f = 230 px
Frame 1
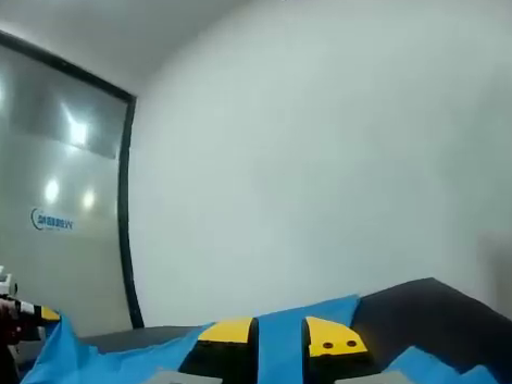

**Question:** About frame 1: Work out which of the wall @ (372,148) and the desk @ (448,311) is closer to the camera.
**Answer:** the desk

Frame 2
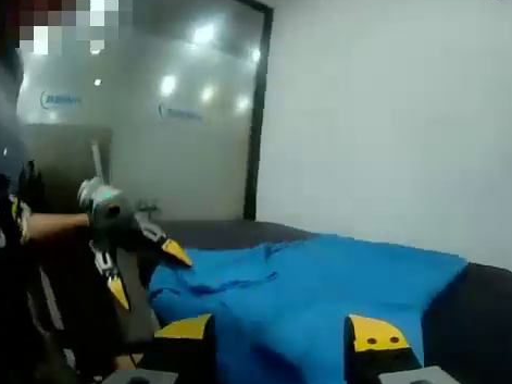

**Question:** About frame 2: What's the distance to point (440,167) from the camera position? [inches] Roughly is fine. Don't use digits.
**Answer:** twenty-one inches

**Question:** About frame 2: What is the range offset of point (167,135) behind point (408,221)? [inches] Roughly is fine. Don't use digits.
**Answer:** seventeen inches

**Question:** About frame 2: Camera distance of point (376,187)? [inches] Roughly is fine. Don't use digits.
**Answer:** twenty-eight inches

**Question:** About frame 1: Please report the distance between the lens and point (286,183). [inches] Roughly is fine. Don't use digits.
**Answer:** twenty-eight inches

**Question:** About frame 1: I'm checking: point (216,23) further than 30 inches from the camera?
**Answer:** yep

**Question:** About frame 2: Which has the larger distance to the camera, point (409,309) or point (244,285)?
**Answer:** point (244,285)

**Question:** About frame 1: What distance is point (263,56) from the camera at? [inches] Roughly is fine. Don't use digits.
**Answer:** thirty-five inches

